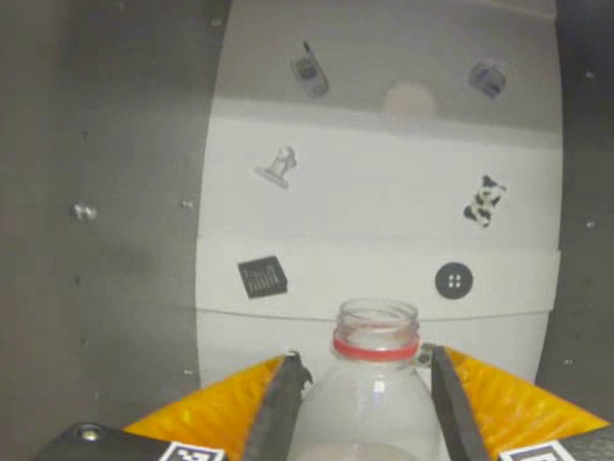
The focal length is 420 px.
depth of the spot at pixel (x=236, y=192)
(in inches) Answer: Depth: 14.6 inches.
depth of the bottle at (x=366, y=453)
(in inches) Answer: Depth: 4.6 inches.
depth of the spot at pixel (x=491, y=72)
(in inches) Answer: Depth: 14.5 inches.
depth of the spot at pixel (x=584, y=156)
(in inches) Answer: Depth: 13.4 inches.
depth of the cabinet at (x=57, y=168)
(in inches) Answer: Depth: 5.2 inches.
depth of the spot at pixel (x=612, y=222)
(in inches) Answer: Depth: 12.0 inches.
